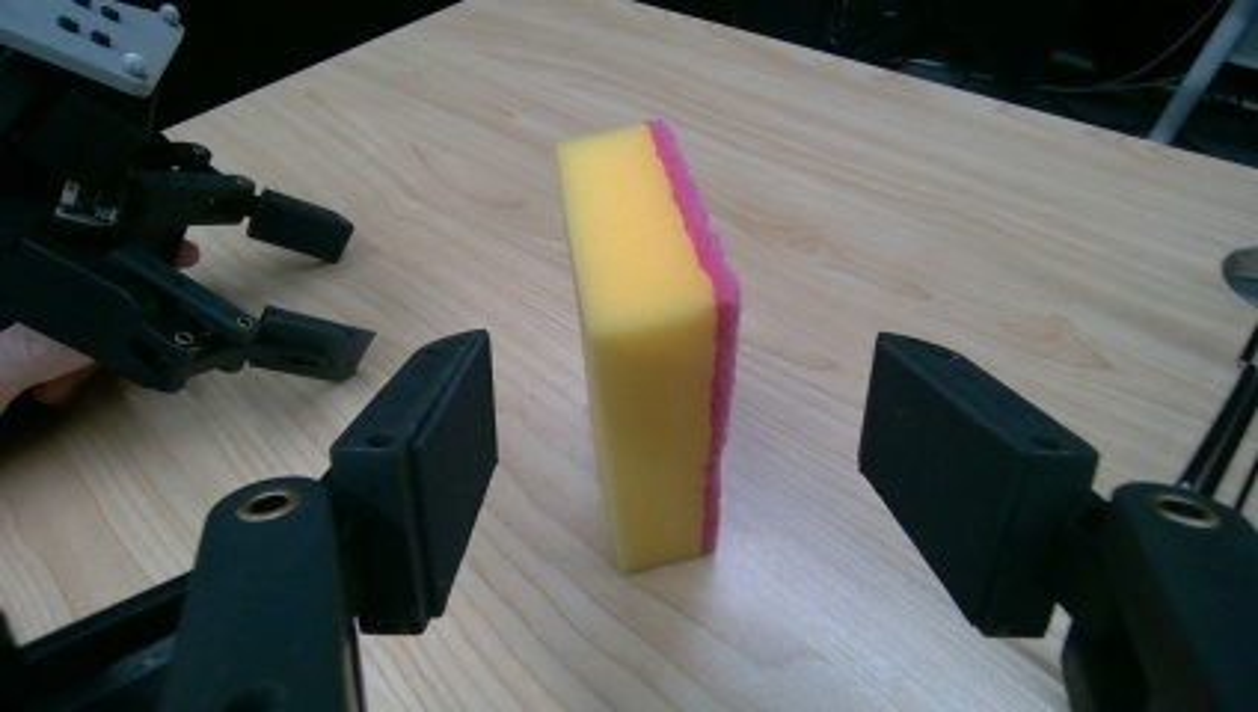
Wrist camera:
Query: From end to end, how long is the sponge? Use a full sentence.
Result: Physically, the sponge is about 12.2cm in length.
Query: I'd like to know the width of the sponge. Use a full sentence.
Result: In reality, the sponge is 2.8cm wide.
